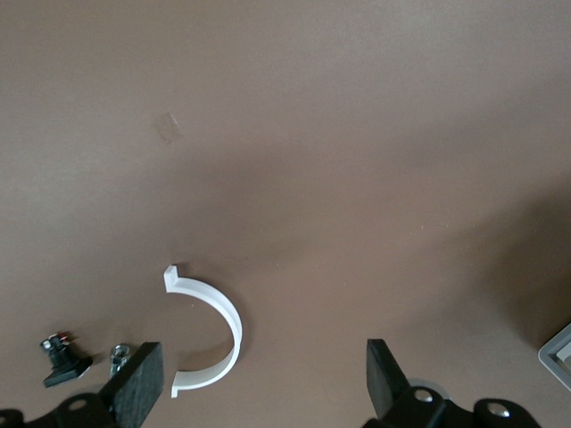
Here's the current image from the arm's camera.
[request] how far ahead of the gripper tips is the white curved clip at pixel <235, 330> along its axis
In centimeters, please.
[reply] 26.6
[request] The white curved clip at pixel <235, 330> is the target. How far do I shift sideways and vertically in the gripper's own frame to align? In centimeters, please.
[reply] left: 5.7 / down: 10.4
